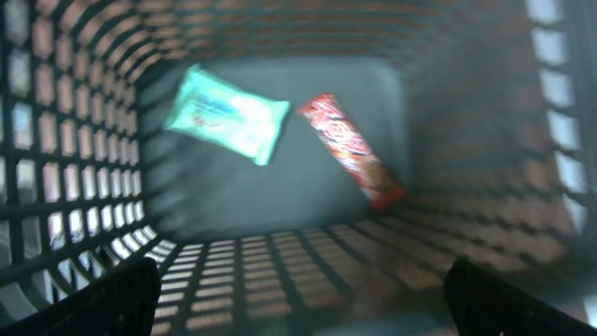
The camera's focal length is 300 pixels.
Input: depth from camera for pixel (548, 134)
Output: 238 mm
Input: Pixel (257, 218) nearer to the lens than pixel (141, 49)?
Output: No
Input: Roughly how much farther back than pixel (171, 15) is pixel (270, 54)?
Output: 108 mm
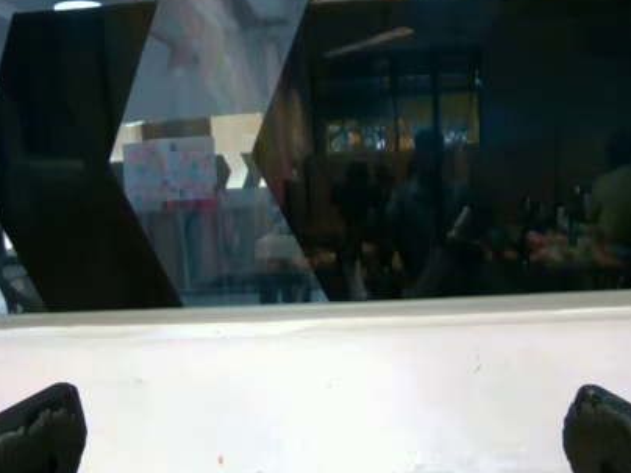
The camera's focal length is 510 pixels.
Input: depth from camera for pixel (580, 19)
Output: 637 mm
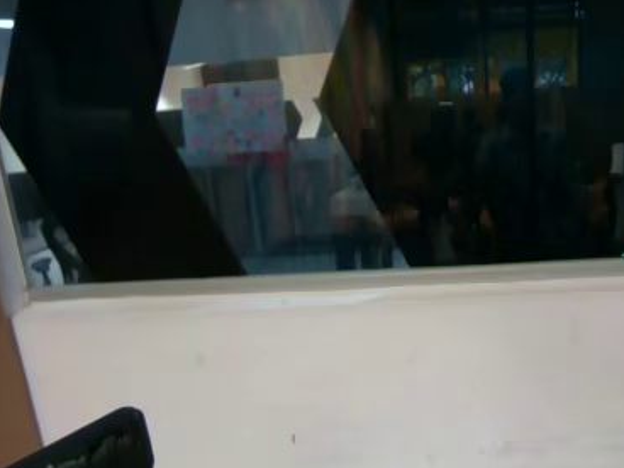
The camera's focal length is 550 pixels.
Input: depth from camera for pixel (553, 289)
Output: 603 mm
